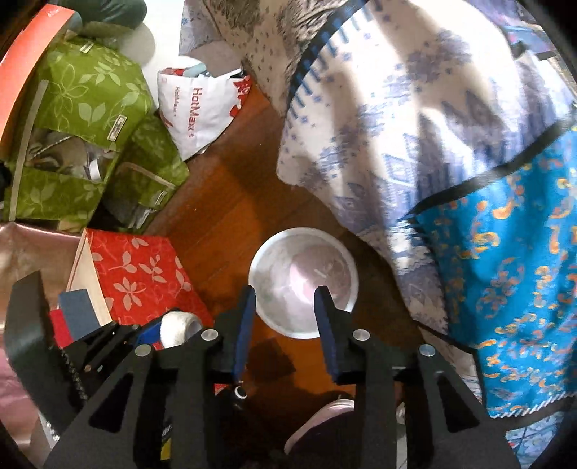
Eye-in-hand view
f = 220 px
the spot at (440, 347) vs the spot at (187, 299), which is further away
Answer in a sentence. I think the spot at (187, 299).
Checking: how far is the spot at (418, 124) from my camera right now? Tell me briefly. Roughly 9.0 centimetres.
I'm trying to tell which is farther from the camera, the spot at (404, 91) or the spot at (193, 91). Answer in a sentence. The spot at (193, 91) is deeper.
Depth check: is the spot at (164, 360) in front of the spot at (148, 341) from the camera's point of view? Yes or no? Yes
